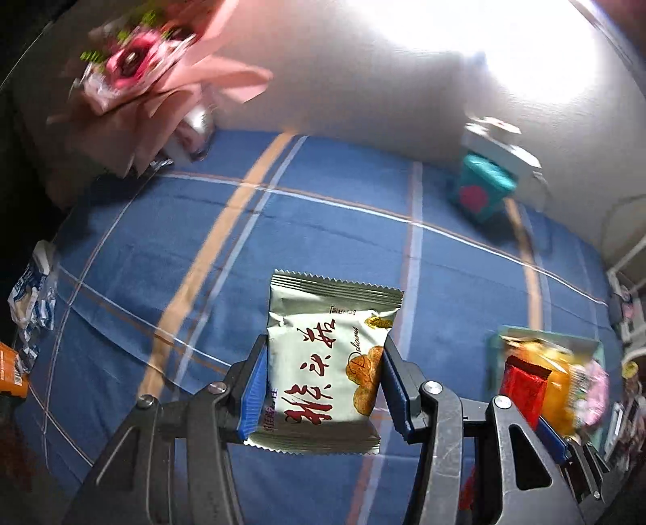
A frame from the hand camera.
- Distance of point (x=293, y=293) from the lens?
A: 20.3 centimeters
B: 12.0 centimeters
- B
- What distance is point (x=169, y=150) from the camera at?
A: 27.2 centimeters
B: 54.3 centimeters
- A
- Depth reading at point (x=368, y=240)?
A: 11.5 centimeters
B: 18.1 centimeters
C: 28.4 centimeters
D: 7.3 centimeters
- C
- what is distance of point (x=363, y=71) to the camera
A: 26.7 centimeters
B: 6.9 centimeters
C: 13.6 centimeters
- A
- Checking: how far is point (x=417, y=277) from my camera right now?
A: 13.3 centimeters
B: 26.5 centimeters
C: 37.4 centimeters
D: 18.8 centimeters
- B
